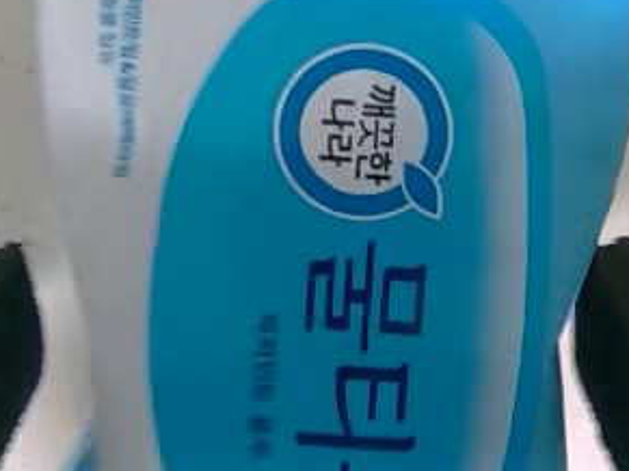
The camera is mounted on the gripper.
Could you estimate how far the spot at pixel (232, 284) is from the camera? ~10.1 centimeters.
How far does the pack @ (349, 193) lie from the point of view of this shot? ~9.9 centimeters.
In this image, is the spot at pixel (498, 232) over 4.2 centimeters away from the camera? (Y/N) Y.
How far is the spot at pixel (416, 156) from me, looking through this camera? ~9.6 centimeters.
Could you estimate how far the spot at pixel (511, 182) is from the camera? ~9.7 centimeters.
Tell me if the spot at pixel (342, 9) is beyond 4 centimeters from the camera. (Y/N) Y.
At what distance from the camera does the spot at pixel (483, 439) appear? ~10.4 centimeters.
